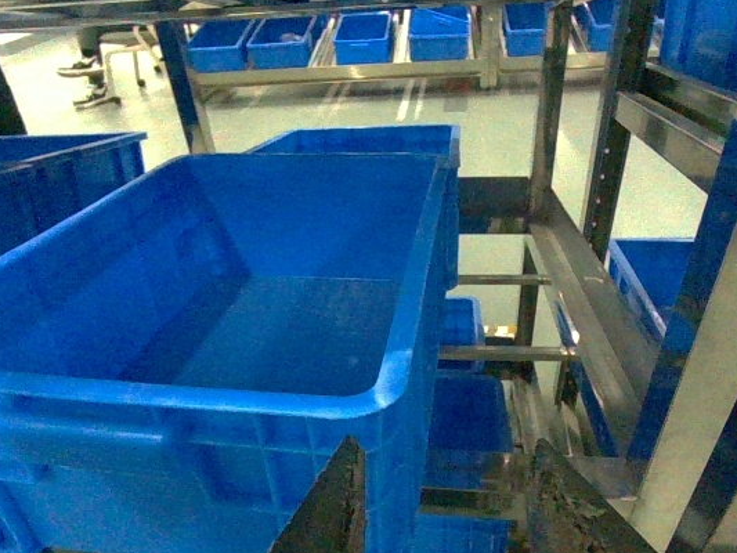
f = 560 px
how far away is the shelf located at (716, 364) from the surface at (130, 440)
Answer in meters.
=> 0.322
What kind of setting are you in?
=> An indoor storage area with metal racks
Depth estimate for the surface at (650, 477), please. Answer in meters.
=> 0.378
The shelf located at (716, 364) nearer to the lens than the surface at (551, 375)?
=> Yes.
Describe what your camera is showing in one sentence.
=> A large, empty blue plastic bin sits in front of your gripper, with metal racks and more blue bins around and behind it.
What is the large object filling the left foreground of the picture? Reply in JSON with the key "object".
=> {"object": "empty blue plastic bin"}
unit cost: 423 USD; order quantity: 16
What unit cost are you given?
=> 423 USD
